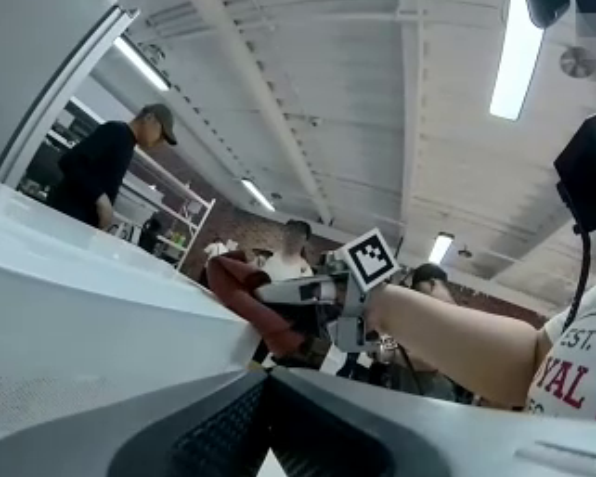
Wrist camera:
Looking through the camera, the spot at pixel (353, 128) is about 2.93 m away.
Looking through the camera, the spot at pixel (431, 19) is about 1.32 m away.
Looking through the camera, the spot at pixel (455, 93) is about 1.96 m away.
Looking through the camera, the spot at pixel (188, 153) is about 4.07 m away.
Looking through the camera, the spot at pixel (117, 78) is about 3.31 m away.
